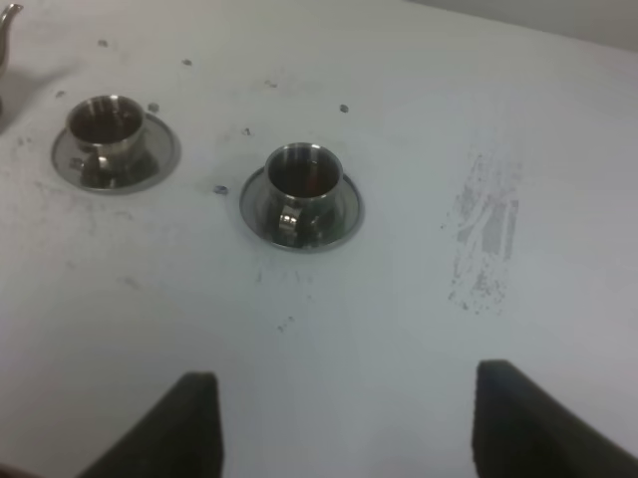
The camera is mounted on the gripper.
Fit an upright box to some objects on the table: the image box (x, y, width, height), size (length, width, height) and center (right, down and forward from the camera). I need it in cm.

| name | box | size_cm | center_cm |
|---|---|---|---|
| metal saucer | [52, 115, 128, 79] | [9.6, 6.9, 1.6] | [-15.9, -6.5, 48.4] |

